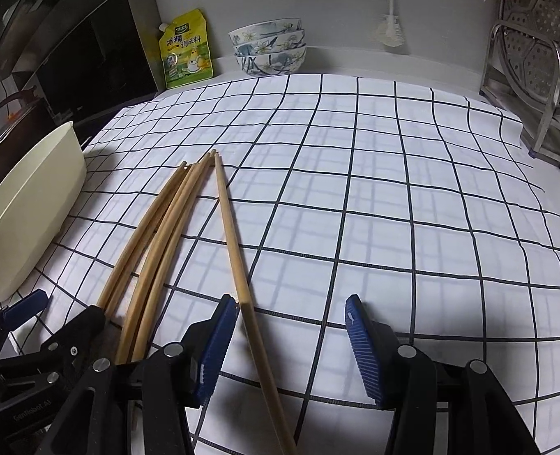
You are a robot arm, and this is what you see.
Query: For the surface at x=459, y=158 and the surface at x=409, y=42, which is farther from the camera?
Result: That would be the surface at x=409, y=42.
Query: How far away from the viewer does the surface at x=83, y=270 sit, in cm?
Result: About 16.9 cm.
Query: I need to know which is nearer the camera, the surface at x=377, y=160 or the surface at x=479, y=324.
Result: Should be the surface at x=479, y=324.
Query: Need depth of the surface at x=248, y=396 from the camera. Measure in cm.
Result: Looks like 10.2 cm.
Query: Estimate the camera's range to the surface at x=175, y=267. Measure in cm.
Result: Roughly 15.9 cm.
